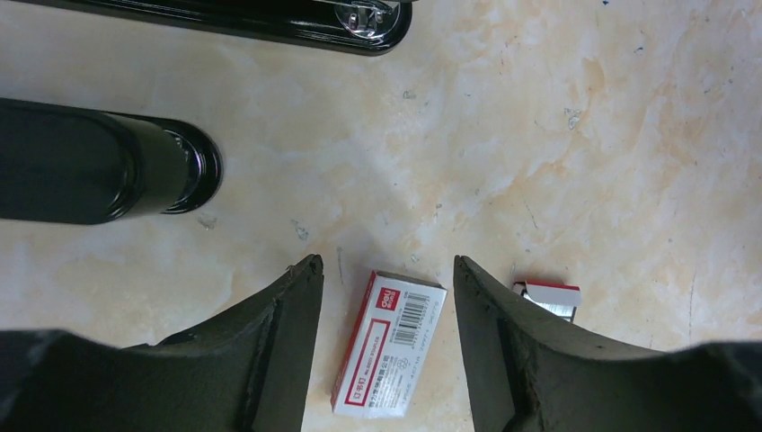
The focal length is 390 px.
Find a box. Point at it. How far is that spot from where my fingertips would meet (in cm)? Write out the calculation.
Where the fingertips would meet: pixel (387, 266), depth ≈ 14.9 cm
Box: pixel (401, 310), depth ≈ 18.2 cm
Ahead = object depth - fingertip depth = 18.2 - 14.9 = 3.3 cm
Right of the fingertips ≈ 0.7 cm
Down from the fingertips ≈ 2.5 cm
Straight-line distance = sqrt(ahead^2 + right^2 + down^2) = sqrt(3.3^2 + 0.7^2 + 2.5^2) = 4.2 cm
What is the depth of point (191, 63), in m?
0.150
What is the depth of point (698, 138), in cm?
23.8
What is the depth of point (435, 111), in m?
0.184
